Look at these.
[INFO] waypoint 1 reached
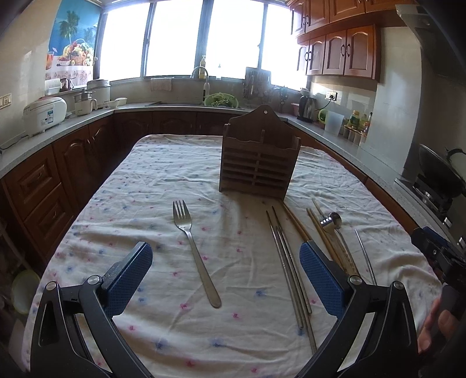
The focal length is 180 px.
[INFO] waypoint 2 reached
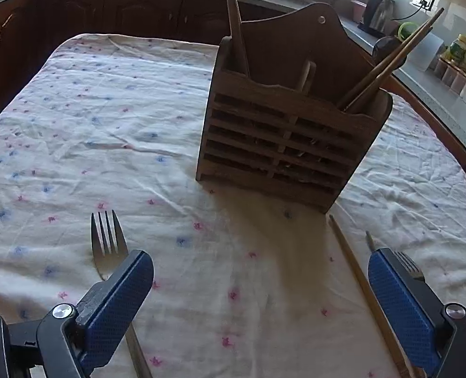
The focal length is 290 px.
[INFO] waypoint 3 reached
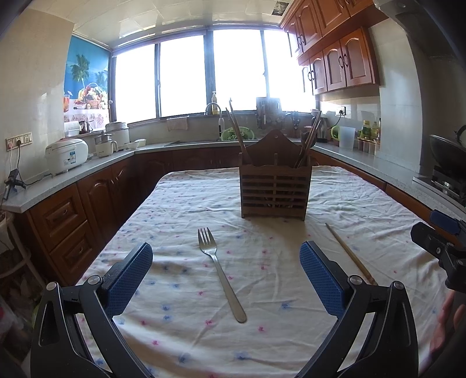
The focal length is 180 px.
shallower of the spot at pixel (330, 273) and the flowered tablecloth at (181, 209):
spot at pixel (330, 273)
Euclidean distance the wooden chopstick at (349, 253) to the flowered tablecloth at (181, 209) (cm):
38.2
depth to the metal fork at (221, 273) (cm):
23.8
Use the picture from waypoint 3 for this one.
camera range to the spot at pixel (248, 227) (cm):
35.0
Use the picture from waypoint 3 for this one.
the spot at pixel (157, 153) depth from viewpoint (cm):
139.8
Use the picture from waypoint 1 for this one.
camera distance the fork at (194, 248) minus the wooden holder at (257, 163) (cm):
-9.6
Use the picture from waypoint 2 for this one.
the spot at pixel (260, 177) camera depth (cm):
27.5
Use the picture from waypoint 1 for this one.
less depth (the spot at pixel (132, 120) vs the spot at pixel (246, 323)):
spot at pixel (246, 323)
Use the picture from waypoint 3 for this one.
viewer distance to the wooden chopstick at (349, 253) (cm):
23.8
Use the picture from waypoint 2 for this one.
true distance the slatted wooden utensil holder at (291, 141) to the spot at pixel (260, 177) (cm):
5.0
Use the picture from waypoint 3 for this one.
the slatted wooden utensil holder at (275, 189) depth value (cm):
35.2
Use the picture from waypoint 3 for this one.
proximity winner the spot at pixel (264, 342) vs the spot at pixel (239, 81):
spot at pixel (264, 342)
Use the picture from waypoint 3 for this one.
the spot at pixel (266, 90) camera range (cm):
184.5
